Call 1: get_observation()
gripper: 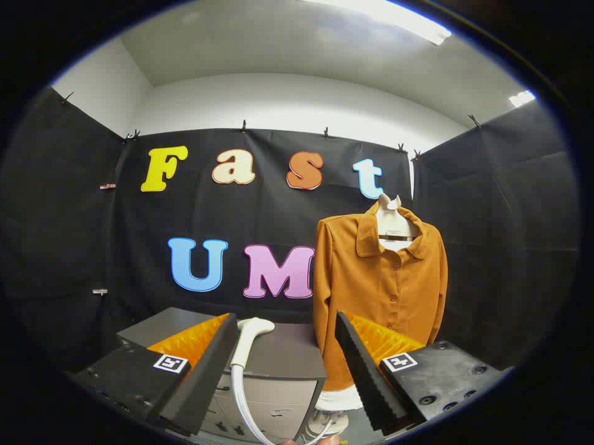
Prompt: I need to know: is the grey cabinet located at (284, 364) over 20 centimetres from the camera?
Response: yes

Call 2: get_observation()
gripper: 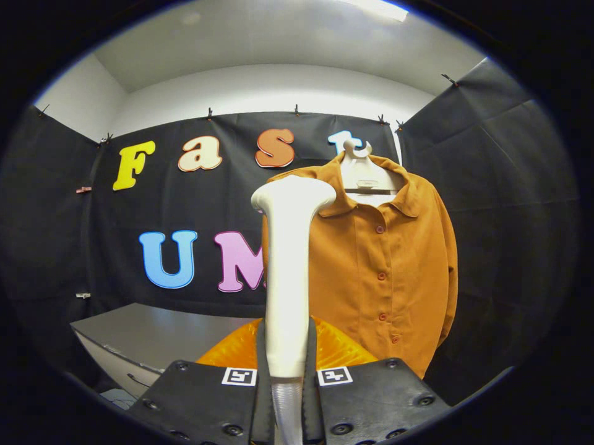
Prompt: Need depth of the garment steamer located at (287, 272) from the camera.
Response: ~12.5 centimetres

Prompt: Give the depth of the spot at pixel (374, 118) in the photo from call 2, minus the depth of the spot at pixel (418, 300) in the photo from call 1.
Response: 69.5 centimetres

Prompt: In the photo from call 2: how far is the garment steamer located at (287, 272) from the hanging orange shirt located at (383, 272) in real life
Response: ~28.8 centimetres

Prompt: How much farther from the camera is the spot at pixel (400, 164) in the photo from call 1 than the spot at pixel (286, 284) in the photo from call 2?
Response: 112.5 centimetres

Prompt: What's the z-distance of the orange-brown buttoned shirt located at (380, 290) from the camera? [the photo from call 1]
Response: ~47.1 centimetres

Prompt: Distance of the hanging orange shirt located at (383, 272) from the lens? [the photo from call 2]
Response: ~34.6 centimetres

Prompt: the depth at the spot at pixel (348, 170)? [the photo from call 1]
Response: ~114.5 centimetres

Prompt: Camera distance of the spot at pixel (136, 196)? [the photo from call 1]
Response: ~87.8 centimetres

